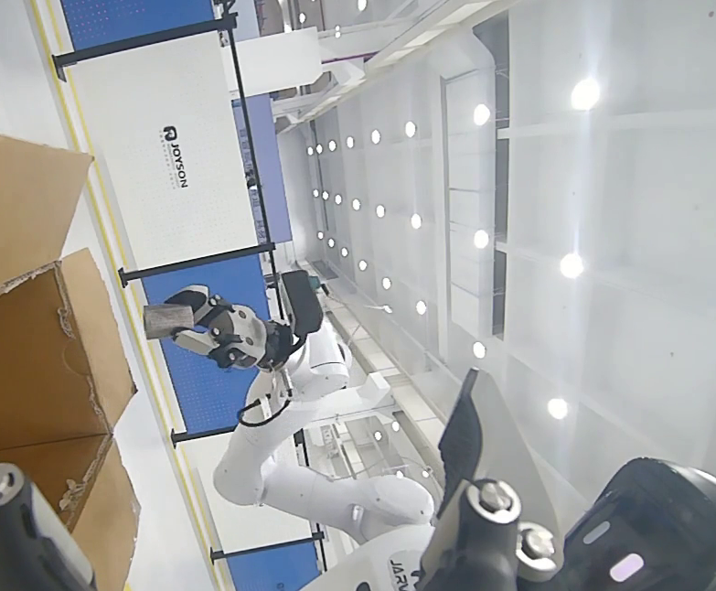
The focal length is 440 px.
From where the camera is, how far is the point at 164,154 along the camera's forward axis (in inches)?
108.62

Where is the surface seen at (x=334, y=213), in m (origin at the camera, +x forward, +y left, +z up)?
(9.245, 0.495, 1.638)

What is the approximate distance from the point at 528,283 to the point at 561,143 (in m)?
1.745

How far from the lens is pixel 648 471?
538 millimetres

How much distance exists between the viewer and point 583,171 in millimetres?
5751

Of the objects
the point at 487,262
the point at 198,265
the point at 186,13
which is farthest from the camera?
the point at 487,262

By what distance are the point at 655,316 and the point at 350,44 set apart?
5.710 metres

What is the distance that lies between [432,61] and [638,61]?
3.043 metres

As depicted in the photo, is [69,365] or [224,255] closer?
[69,365]

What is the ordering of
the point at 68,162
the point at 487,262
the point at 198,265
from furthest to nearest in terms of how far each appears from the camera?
the point at 487,262 > the point at 198,265 > the point at 68,162

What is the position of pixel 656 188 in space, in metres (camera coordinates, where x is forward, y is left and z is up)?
(5.130, -2.945, 1.042)

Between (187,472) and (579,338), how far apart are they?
4965 millimetres

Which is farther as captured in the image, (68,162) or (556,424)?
(556,424)

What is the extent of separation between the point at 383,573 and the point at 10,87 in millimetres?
2472

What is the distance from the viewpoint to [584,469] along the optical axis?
20.110 feet

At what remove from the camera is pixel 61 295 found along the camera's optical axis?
0.441m

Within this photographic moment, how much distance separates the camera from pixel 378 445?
728.5 cm

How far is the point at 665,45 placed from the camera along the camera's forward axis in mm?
4885

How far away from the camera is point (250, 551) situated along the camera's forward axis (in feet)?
11.588

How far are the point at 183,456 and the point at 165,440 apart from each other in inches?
12.17

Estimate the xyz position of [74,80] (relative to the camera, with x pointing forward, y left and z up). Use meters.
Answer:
(2.499, 1.694, 1.332)

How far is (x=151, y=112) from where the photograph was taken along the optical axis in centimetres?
266.9

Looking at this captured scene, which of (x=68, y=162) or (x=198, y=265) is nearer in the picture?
(x=68, y=162)
